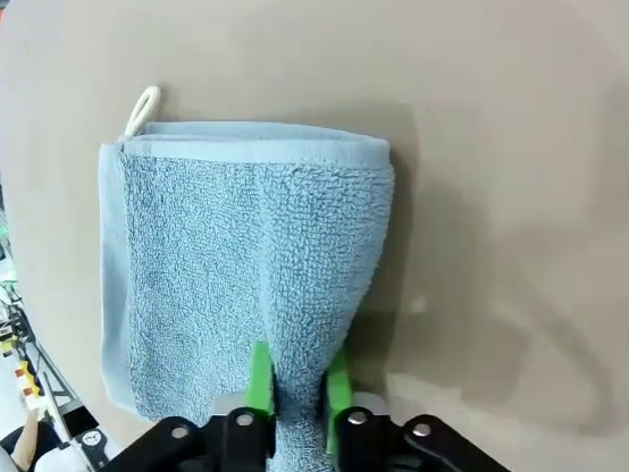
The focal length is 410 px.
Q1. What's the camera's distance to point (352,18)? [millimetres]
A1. Around 125 mm.

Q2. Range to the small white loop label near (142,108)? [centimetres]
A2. Roughly 20.3 cm.

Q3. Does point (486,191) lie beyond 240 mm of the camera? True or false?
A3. False.

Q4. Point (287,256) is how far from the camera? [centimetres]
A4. Point (287,256) sits about 12.8 cm away.

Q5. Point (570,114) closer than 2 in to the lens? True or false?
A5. False.

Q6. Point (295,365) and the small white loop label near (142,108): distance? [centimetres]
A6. Just about 15.9 cm.

